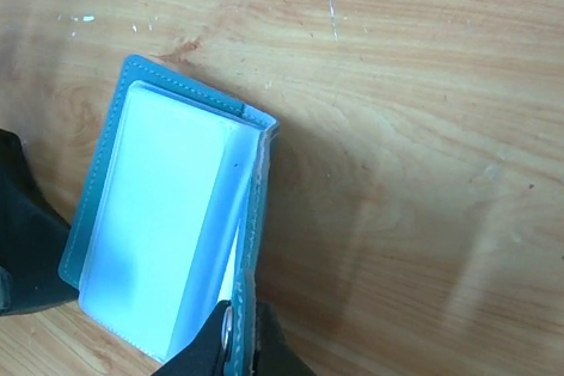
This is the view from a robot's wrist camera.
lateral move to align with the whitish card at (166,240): left by 3 centimeters
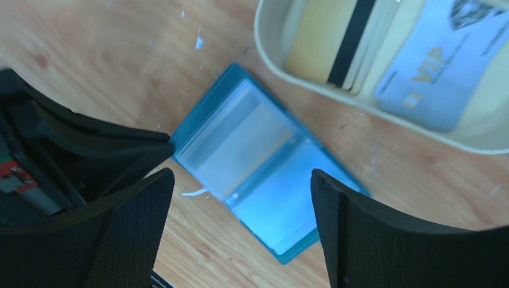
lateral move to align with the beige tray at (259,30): right by 1 centimeter
